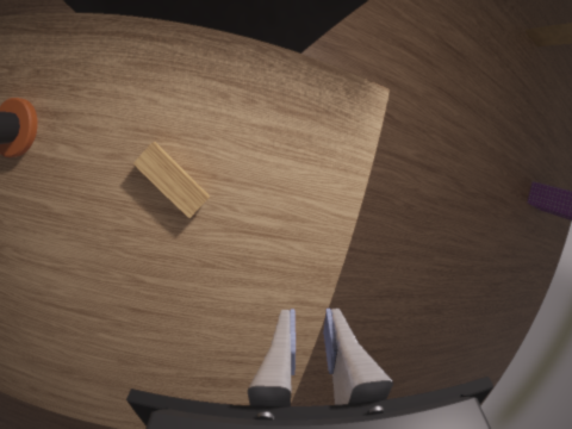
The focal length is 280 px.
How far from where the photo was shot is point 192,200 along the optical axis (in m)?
0.36

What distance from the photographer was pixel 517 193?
1870 mm

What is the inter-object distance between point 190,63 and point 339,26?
118.0 centimetres

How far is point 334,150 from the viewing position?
0.42m

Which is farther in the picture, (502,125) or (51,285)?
(502,125)

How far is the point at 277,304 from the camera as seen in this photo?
0.47m

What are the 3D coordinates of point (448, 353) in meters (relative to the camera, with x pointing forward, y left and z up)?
(2.140, -1.524, -1.299)

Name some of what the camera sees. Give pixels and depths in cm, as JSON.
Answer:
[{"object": "block", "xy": [171, 179], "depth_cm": 35.0}]

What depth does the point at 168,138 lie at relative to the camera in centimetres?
35.6

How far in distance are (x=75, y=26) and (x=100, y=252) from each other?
1.135 feet

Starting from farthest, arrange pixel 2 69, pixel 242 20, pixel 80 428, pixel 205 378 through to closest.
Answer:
pixel 80 428 > pixel 242 20 > pixel 205 378 > pixel 2 69

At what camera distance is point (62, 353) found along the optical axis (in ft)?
1.25

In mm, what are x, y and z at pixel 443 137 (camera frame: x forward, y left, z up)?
(1502, -960, 467)

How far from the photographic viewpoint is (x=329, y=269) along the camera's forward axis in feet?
1.56

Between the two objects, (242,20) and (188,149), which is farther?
(242,20)

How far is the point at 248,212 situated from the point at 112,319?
11.78 inches

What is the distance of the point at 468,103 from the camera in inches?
58.99

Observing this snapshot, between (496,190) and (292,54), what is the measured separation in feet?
6.97
